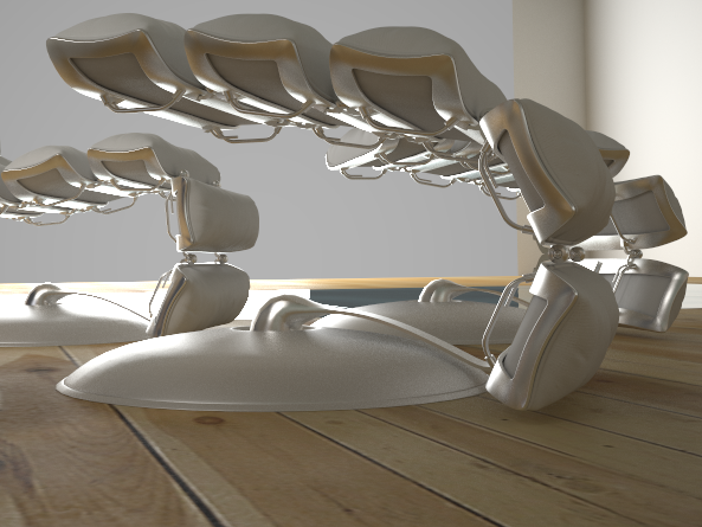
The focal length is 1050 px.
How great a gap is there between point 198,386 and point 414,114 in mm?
381

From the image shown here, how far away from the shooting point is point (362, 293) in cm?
467

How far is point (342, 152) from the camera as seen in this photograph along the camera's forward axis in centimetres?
221

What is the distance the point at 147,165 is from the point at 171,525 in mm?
1306

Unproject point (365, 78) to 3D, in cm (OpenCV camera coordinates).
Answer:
(1, -18, 104)

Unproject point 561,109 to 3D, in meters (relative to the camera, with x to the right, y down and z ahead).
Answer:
(1.72, -1.27, 8.76)

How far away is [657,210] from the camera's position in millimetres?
1979

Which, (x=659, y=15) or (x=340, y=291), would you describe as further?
(x=659, y=15)

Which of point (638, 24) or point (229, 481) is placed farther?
point (638, 24)

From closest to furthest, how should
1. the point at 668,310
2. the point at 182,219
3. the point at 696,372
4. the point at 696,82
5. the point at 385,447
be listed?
1. the point at 385,447
2. the point at 696,372
3. the point at 182,219
4. the point at 668,310
5. the point at 696,82

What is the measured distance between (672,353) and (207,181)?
1019 millimetres

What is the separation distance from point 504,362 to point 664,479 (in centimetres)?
30

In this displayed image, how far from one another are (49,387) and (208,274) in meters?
0.78

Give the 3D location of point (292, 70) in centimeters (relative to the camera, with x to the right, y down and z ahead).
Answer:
(-6, -20, 106)

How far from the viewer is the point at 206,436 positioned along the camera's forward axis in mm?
916

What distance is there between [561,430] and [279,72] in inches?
17.4

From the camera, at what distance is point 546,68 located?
8712 mm

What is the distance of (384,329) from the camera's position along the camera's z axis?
1.94m

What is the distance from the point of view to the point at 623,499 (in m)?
0.69

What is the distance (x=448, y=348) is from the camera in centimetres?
126

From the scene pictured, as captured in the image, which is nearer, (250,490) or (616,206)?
(250,490)

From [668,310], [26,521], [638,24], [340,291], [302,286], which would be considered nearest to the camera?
[26,521]

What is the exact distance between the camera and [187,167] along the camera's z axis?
2068 mm
